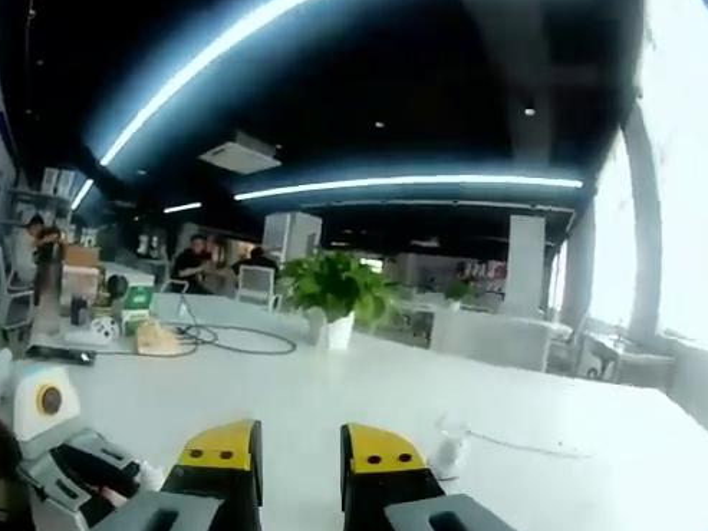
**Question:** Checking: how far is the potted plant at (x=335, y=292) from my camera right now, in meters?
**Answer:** 0.907

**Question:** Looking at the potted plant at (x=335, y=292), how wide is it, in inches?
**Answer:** 10.9

